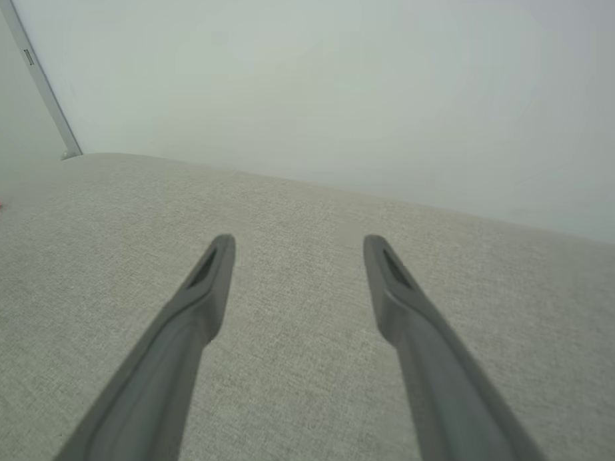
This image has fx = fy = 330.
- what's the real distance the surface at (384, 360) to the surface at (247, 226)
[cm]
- About 18.8 centimetres, straight-line.
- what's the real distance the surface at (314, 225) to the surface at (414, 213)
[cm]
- About 11.0 centimetres, straight-line.
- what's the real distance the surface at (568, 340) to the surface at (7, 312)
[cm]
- About 42.1 centimetres, straight-line.
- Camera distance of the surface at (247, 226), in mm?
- The depth is 331 millimetres.
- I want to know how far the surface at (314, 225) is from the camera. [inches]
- Maybe 12.9 inches.
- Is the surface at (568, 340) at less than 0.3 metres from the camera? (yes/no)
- yes
